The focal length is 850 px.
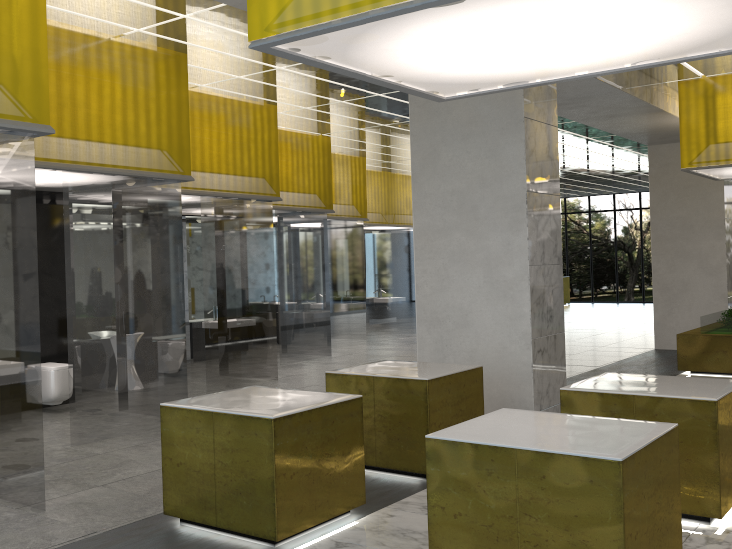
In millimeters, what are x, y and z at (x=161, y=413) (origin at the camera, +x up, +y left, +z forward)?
(-1327, 1890, 7912)

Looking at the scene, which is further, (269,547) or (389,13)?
(269,547)

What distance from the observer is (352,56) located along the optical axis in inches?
288

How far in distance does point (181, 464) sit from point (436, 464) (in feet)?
8.13

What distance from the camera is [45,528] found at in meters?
7.58

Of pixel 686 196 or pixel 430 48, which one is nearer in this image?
pixel 430 48

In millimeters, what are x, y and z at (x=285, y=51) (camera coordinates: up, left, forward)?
(1769, 620, 6853)

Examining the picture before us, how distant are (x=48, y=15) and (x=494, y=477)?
815cm

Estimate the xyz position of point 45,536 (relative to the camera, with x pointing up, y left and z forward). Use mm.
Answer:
(-2416, 2855, 7354)

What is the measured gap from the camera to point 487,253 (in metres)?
12.9

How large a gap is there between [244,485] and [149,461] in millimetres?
3495

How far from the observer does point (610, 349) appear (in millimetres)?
25395

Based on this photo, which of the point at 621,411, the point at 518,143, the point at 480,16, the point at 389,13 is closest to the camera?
the point at 389,13

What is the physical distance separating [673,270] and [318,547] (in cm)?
1964

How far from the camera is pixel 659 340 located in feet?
83.6

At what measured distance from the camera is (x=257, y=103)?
703 inches

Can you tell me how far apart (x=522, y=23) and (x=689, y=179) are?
19.5m

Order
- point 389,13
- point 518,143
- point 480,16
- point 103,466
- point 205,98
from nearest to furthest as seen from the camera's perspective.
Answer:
point 389,13, point 480,16, point 103,466, point 518,143, point 205,98

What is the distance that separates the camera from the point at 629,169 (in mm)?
37770

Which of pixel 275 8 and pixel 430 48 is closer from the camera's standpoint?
pixel 275 8

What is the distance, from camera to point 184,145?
13344 millimetres

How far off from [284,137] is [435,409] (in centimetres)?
1280

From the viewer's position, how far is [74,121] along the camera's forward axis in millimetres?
11248
